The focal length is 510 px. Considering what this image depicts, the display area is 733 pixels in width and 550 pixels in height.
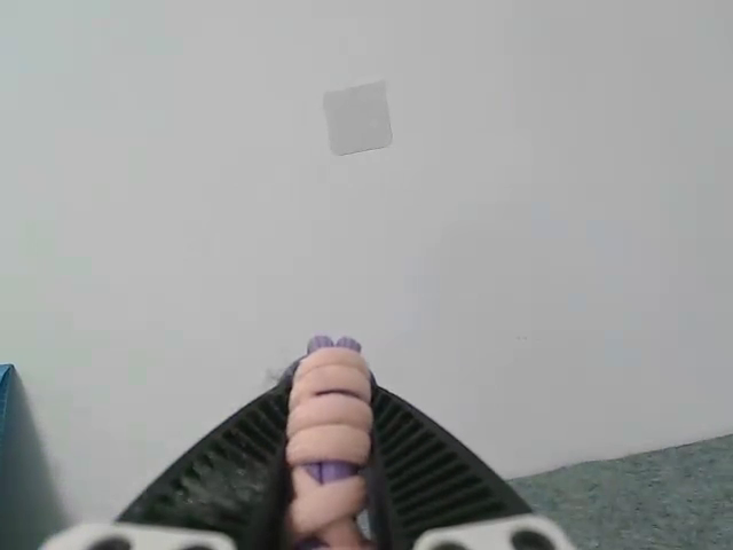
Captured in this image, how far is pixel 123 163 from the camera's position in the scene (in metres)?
0.487

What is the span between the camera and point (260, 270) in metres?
0.485

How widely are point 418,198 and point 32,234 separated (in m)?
0.374

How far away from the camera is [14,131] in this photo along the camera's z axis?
49.5 cm

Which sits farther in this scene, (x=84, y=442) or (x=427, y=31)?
(x=84, y=442)

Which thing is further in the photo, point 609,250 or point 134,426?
point 134,426

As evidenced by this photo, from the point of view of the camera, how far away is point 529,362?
46.9 centimetres

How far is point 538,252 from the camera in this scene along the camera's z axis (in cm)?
46.1

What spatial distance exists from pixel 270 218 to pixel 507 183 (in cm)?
21.8

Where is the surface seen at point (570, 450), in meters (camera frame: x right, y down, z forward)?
(0.176, 0.160, 0.473)

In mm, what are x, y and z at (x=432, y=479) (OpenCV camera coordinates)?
(9, 35, 89)

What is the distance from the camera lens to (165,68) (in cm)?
47.6

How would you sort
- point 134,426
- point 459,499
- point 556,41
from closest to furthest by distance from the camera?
point 459,499 < point 556,41 < point 134,426

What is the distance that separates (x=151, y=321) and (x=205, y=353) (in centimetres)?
6.0

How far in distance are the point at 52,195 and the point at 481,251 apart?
41.0 centimetres

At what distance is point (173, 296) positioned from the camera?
0.494 m

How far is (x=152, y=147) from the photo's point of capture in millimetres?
483

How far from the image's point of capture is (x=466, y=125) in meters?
0.458

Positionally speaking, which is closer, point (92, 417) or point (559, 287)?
point (559, 287)

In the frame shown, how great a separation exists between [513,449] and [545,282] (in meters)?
0.157

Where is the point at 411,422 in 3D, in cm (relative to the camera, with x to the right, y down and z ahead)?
(0.7, 3.0, 10.5)

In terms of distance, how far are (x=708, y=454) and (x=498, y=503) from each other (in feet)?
1.519

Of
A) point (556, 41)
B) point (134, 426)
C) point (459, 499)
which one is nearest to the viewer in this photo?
point (459, 499)
